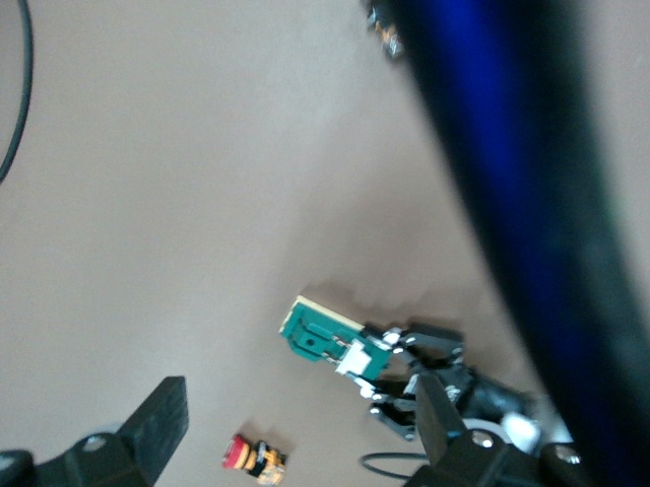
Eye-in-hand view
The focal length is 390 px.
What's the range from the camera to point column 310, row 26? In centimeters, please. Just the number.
36.6
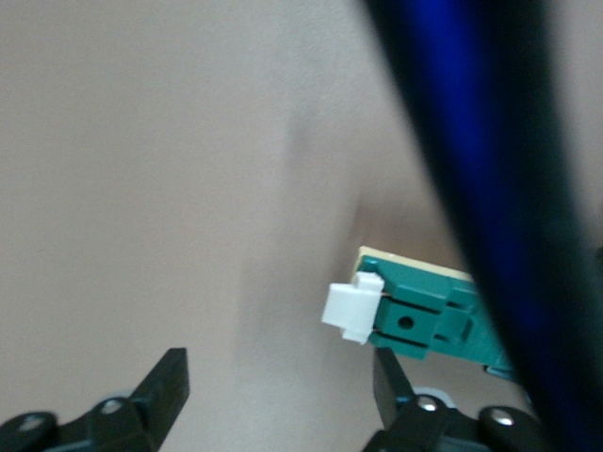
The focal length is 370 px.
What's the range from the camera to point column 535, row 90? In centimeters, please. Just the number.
19.8
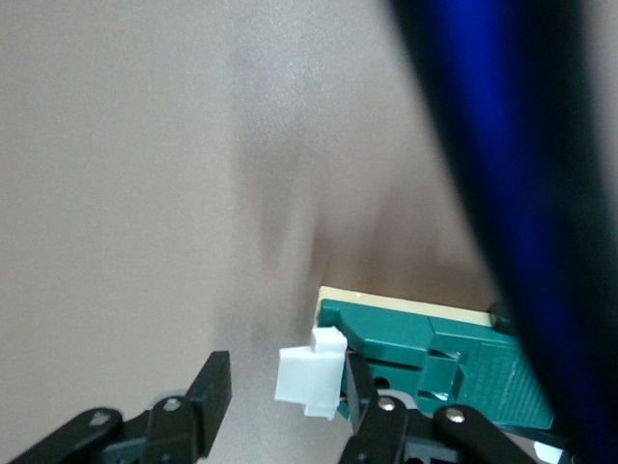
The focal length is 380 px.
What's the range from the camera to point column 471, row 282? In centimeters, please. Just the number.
19.0
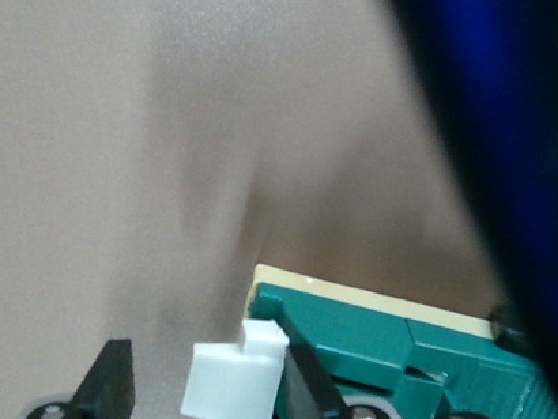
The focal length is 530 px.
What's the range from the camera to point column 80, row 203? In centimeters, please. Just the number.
19.1
